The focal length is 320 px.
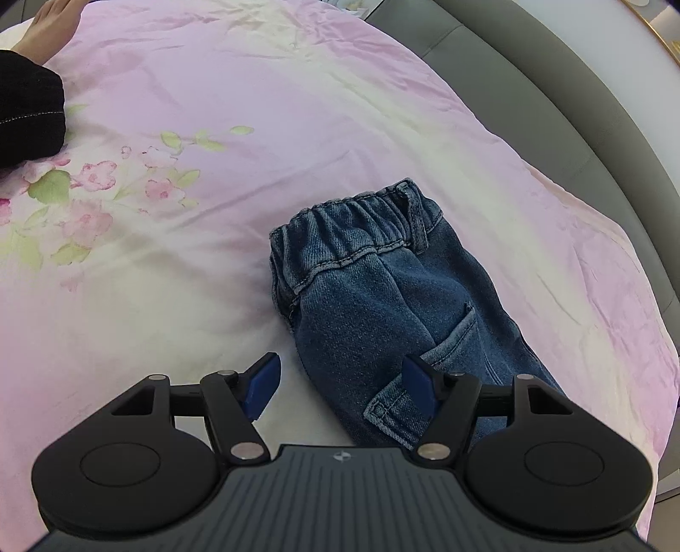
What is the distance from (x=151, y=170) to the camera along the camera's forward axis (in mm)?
175

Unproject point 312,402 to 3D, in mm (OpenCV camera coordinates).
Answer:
(-16, 65, 162)

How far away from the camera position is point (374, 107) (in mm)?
412

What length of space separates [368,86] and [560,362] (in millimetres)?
509

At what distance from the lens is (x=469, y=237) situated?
0.350m

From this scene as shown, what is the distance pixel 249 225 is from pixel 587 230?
86.6 centimetres

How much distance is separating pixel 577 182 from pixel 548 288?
0.646 meters

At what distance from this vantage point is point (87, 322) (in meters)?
0.118

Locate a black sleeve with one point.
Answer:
(26, 115)

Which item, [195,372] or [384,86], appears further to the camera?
[384,86]

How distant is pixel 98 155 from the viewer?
0.517 ft

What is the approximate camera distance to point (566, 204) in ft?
2.309

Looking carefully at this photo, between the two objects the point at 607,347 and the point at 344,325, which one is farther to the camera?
the point at 607,347

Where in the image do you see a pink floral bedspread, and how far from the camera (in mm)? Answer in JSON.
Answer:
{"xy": [213, 128], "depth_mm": 225}

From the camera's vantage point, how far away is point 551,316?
1.255 feet

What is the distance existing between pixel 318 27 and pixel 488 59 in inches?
24.34

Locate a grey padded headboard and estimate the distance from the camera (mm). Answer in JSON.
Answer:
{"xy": [553, 94], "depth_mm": 714}

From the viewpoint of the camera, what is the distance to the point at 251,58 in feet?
1.081

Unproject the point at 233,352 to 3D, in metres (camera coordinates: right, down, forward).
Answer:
(-0.056, 0.036, 0.154)

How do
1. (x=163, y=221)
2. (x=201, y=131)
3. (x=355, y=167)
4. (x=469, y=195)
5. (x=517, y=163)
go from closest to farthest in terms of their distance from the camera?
(x=163, y=221)
(x=201, y=131)
(x=355, y=167)
(x=469, y=195)
(x=517, y=163)
